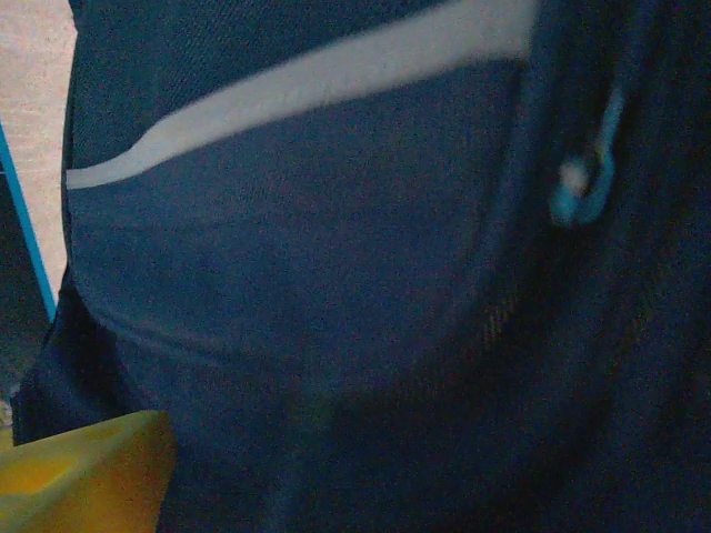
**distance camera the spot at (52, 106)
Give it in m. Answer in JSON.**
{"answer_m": 0.470}

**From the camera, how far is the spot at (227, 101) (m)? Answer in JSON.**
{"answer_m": 0.130}

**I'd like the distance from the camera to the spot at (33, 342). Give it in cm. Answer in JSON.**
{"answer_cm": 69.4}

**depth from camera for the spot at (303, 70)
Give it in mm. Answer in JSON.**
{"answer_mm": 115}

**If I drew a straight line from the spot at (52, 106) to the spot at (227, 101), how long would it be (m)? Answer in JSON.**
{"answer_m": 0.467}

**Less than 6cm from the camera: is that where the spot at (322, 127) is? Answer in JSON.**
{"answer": false}

